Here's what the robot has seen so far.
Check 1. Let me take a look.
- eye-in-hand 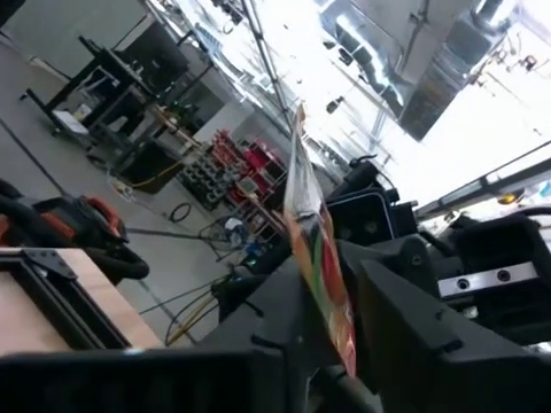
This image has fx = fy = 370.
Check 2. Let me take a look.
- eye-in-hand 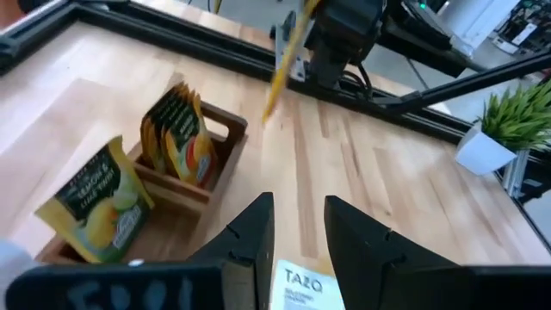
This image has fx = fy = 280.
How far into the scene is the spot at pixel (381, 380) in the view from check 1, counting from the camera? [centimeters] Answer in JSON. {"estimate_cm": 8.4}
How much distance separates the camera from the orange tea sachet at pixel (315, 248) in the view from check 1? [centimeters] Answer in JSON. {"estimate_cm": 10.5}
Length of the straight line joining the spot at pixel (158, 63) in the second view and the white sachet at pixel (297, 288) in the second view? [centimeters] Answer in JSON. {"estimate_cm": 33.0}
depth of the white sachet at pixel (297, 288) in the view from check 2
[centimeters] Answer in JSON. {"estimate_cm": 22.7}
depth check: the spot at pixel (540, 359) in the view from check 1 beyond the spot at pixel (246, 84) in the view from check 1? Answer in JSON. {"estimate": false}
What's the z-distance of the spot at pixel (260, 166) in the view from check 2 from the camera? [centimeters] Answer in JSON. {"estimate_cm": 31.7}
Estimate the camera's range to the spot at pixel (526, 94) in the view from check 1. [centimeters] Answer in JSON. {"estimate_cm": 269.9}
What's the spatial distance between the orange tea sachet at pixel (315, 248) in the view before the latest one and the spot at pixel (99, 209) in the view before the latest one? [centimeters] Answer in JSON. {"estimate_cm": 170.0}
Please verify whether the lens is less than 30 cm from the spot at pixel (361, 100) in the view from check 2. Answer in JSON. {"estimate": false}
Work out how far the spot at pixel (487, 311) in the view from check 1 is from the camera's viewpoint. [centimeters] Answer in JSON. {"estimate_cm": 18.5}
